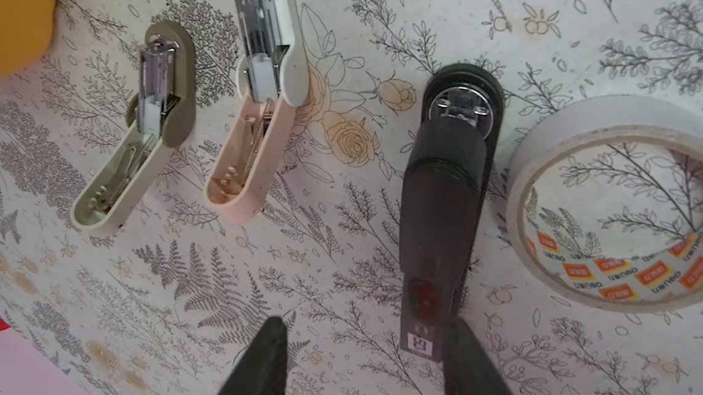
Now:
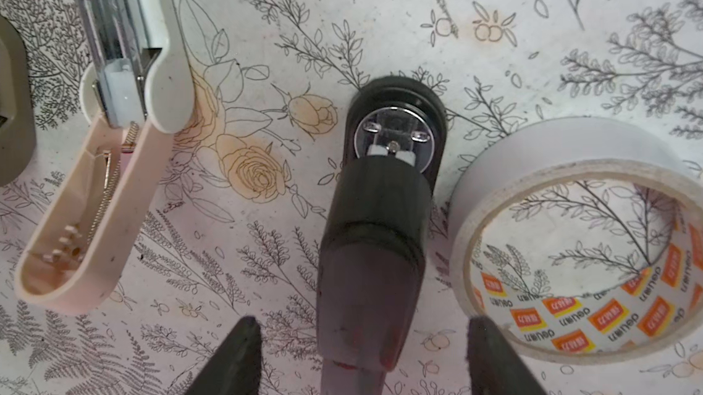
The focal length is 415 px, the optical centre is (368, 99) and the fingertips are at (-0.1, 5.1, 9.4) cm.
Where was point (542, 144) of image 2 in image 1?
[584, 115]
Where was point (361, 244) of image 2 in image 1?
[432, 173]
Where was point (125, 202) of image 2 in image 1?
[267, 152]
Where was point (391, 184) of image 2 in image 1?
[455, 134]
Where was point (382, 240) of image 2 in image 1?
[447, 170]
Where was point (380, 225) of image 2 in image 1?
[446, 161]
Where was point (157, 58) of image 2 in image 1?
[287, 52]
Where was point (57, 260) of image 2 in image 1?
[227, 184]
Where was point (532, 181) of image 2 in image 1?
[572, 143]
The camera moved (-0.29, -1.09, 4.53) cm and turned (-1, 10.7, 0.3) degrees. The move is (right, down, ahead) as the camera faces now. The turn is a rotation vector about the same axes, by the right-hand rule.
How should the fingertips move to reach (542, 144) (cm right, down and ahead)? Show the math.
Match in image 1: (584, 115)
Lens distortion: small
With the camera's turn undone = (584, 115) rotated by (1, -10.7, -0.3) degrees = (493, 106)
Disparity in x = 493 − 542 = -49 px
Pixels from centre = 493 − 368 = 125 px
Depth = (focal length × move right − pixels from centre × move ahead) / disparity = (415 × (-0.29) − 125 × 4.53) / (-49) = (-120.35 − 566.25) / (-49) = -686.6 / (-49) = 14.0 cm
Right of the camera = (x − centre x) × depth / focal length = (542 − 368) × 14.0 / 415 = 5.9 cm
Down from the camera = (y − centre y) × depth / focal length = (144 − 99) × 14.0 / 415 = 1.5 cm
Offset = (right, down, depth) − fingertips = (5.9, 1.5, 14.0) − (-0.1, 5.1, 9.4) = (6.0, -3.6, 4.6) cm
Between the fingers? no
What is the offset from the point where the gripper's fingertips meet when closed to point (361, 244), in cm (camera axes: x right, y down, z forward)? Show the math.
Match in image 1: (432, 173)
Lens distortion: small
With the camera's turn undone = (432, 173) rotated by (1, -10.7, -0.3) degrees = (354, 165)
Disparity in y = 165 − 244 = -79 px
Pixels from centre = 165 − 99 = 66 px
Depth = (focal length × move down − pixels from centre × move ahead) / disparity = (415 × (-1.09) − 66 × 4.53) / (-79) = (-452.35 − 298.98) / (-79) = -751.33 / (-79) = 9.5 cm
Right of the camera ≈ -0.2 cm
Down from the camera ≈ 3.1 cm
Offset = (right, down, depth) − fingertips = (-0.2, 3.1, 9.5) − (-0.1, 5.1, 9.4) = (-0.1, -2.0, 0.1) cm
Between the fingers? maybe
